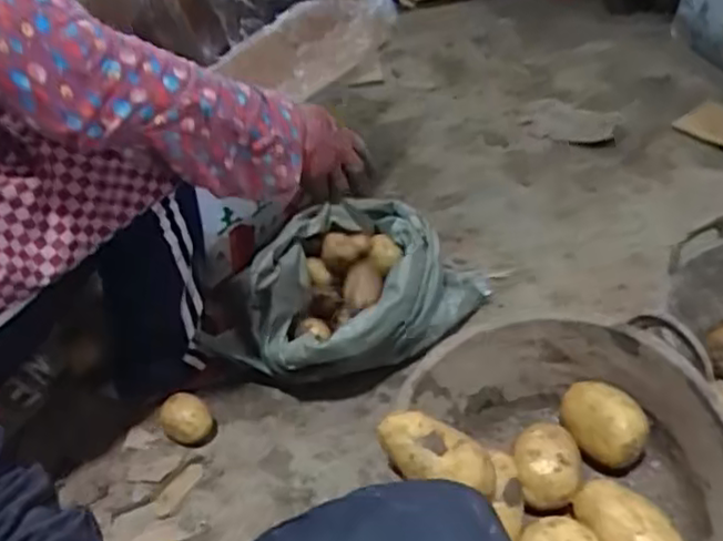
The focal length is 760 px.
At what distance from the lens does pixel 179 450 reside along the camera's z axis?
96.9cm

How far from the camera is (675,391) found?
0.84 metres

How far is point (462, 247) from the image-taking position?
4.104 feet

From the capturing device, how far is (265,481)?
3.085 ft

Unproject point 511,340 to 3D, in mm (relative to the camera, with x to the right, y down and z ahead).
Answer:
(182, 85, 920)

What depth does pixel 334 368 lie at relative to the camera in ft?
3.31

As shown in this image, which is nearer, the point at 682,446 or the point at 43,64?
the point at 43,64

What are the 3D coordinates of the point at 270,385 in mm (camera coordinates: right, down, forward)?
(-124, 156, 1029)

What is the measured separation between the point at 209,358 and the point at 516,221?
0.61 m

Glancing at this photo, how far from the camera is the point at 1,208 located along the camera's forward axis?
2.321 ft

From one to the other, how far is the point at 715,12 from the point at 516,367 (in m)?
1.17

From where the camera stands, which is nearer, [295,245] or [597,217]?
[295,245]

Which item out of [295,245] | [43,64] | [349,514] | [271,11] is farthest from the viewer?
[271,11]

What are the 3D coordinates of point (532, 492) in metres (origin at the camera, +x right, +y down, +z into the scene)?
(0.190, 0.247, 0.842)

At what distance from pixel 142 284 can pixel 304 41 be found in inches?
17.63

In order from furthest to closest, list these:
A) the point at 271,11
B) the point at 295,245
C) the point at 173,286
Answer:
the point at 271,11 → the point at 295,245 → the point at 173,286

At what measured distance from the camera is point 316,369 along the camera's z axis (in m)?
1.00

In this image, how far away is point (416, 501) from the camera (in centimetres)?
45.2

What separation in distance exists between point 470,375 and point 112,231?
1.475ft

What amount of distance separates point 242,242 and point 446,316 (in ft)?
1.08

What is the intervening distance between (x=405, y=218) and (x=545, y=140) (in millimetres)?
497

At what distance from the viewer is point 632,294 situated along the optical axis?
1.20 metres

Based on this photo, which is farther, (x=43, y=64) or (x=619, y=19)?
(x=619, y=19)
